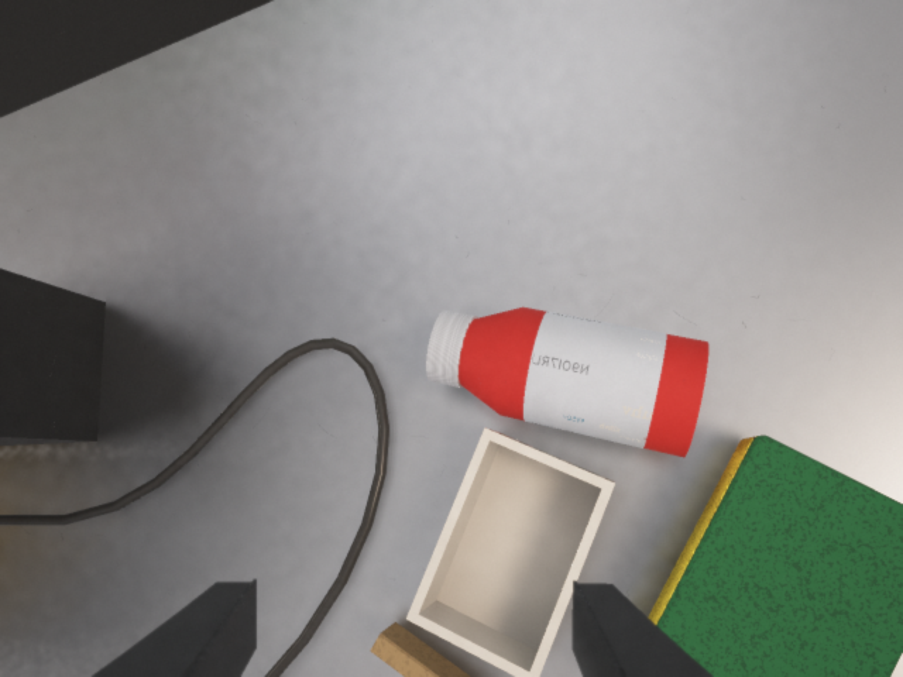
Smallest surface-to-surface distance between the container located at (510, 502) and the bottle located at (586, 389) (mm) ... 7 millimeters
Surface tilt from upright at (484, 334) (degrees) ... 58°
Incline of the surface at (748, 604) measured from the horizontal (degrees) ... 0°
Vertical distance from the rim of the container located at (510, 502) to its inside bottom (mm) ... 29 millimeters
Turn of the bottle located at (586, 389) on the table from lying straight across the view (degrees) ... 14°
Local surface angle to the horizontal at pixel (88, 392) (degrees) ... 90°
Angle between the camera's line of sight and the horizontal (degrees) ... 74°
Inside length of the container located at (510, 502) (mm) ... 70 millimeters
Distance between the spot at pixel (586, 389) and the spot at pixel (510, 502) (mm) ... 67 millimeters
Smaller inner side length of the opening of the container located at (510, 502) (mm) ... 45 millimeters
